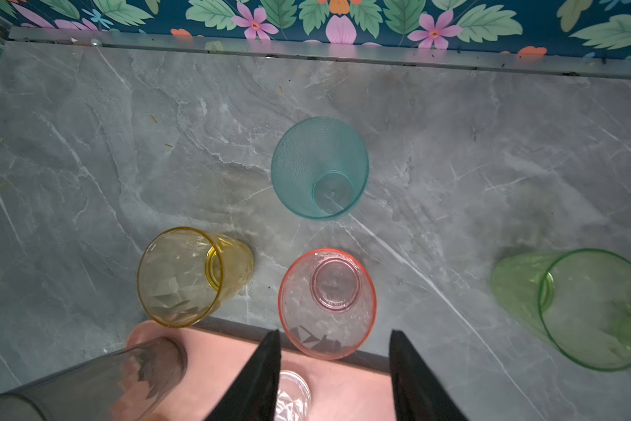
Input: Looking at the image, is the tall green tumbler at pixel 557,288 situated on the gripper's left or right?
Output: It's right for the tall green tumbler at pixel 557,288.
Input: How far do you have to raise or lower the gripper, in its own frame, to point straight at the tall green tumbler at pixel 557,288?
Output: The gripper's vertical error to the tall green tumbler at pixel 557,288, expressed in its own frame, is 4.2 inches down.
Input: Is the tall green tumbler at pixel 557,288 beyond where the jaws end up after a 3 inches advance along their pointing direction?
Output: yes
